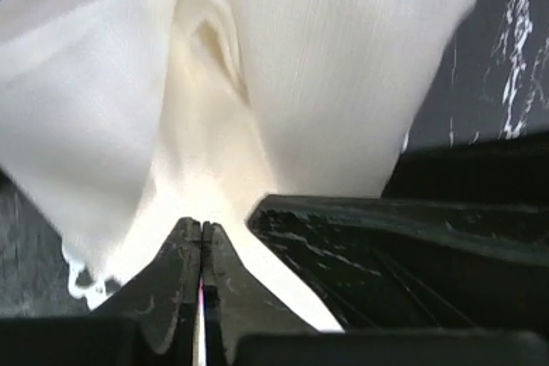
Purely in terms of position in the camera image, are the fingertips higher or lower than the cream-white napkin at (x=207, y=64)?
In the camera image, the fingertips appear lower than the cream-white napkin at (x=207, y=64).
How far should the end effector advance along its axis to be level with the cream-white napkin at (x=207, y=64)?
3 centimetres or so.
